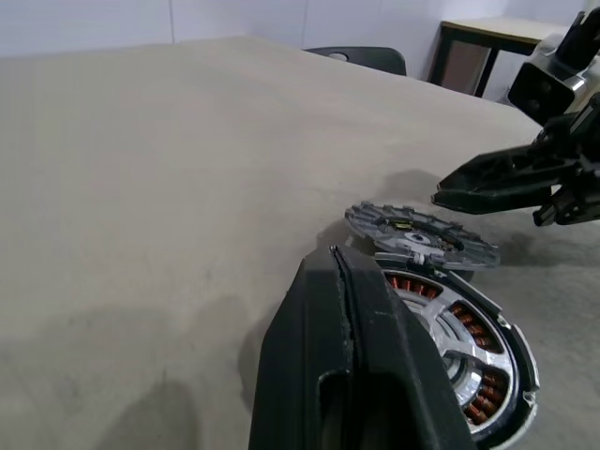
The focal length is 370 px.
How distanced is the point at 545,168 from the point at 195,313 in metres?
0.208

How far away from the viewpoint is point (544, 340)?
0.597 ft

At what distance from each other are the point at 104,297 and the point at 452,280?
0.519 ft

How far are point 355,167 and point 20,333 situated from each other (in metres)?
0.249

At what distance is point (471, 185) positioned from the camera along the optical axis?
22.5 centimetres

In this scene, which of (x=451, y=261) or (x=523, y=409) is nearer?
(x=523, y=409)

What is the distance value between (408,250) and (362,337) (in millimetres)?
130

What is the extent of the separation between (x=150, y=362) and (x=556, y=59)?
0.274m

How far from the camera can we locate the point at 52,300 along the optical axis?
6.62 inches

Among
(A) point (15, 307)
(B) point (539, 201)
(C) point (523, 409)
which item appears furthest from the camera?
(B) point (539, 201)

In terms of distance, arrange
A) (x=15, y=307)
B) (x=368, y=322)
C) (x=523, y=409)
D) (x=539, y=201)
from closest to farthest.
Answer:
(x=368, y=322) → (x=523, y=409) → (x=15, y=307) → (x=539, y=201)

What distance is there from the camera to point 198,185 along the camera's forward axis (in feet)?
0.856

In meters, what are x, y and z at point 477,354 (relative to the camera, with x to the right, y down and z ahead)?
(0.065, 0.046, 0.132)

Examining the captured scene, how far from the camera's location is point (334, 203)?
0.260 m

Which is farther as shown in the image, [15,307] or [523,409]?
[15,307]

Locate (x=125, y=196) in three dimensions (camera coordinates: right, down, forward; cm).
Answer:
(-11.3, -2.0, 24.2)

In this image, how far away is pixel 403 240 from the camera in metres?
0.193

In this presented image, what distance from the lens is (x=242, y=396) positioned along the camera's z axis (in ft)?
0.472

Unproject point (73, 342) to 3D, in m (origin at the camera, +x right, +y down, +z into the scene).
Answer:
(-0.093, 0.048, 0.152)

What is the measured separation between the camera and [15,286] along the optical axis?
0.173 m

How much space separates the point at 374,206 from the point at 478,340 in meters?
0.101

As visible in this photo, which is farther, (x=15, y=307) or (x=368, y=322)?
(x=15, y=307)

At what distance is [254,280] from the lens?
0.193m
